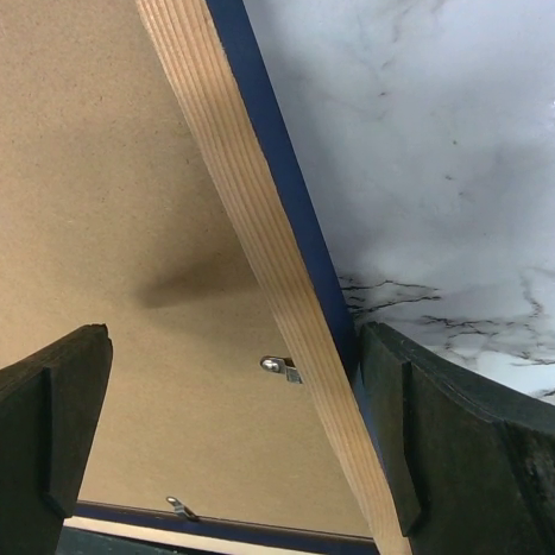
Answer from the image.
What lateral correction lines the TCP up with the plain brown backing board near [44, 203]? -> left by 65 millimeters
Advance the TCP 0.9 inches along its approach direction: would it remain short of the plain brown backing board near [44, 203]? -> yes
